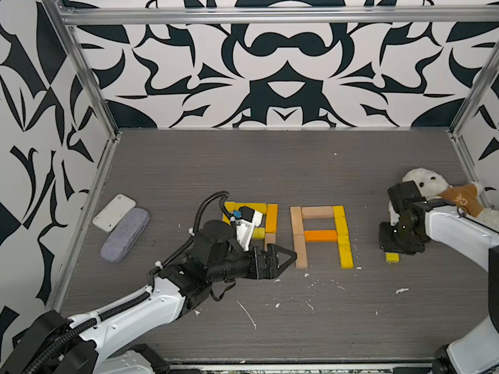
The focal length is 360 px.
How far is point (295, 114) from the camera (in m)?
1.23
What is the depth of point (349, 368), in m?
0.79
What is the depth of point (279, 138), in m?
1.24
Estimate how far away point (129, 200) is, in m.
1.03
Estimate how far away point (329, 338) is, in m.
0.83
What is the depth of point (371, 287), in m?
0.89
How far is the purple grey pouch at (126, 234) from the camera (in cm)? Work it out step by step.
Actual span ~ 16.3 cm
Opposite edges: (107, 261), (146, 208)
Apparent span = sqrt((146 - 107)**2 + (261 - 208)**2) = 66 px
Distance = focal length * actual span / apparent span = 360 * 16.3 / 66 = 88.9 cm
